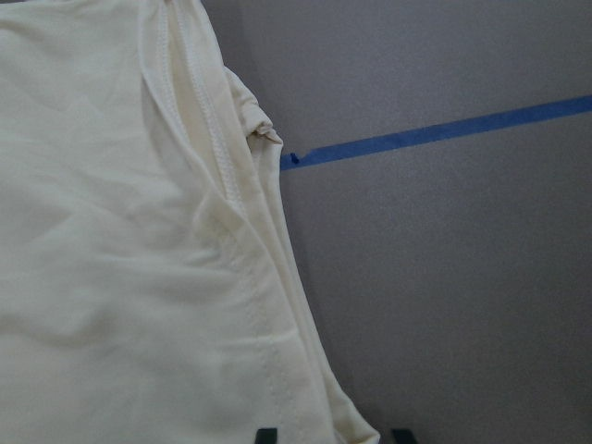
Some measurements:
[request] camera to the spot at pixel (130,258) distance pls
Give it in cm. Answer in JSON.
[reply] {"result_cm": 21.1}
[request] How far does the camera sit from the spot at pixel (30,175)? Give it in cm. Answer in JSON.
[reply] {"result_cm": 24.3}
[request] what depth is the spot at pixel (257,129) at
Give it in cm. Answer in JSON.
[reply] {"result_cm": 24.0}
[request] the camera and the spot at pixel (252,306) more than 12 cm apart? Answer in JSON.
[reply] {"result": true}
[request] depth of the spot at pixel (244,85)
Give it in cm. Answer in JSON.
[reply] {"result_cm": 25.6}
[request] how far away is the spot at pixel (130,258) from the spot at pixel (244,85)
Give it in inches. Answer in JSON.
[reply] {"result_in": 4.7}
